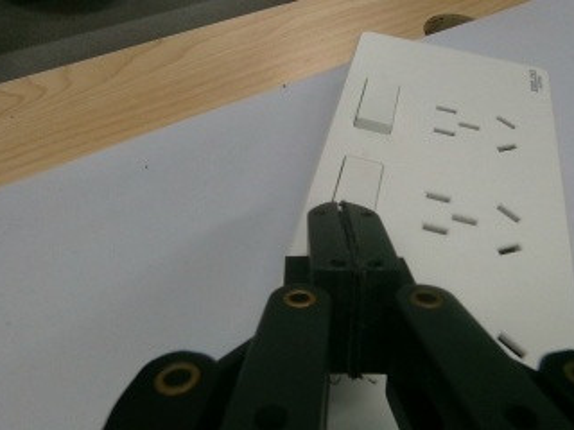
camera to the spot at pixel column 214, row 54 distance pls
About 23.9 cm

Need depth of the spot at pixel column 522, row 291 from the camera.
About 11.0 cm

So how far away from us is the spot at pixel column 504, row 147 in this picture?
About 14.0 cm

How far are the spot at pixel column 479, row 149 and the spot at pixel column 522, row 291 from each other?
About 5.4 cm

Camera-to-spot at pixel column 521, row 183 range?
About 13.2 cm

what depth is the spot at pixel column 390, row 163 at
About 13.4 cm

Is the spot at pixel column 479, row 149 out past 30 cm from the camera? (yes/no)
No

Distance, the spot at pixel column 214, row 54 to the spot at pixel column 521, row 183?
About 18.6 cm

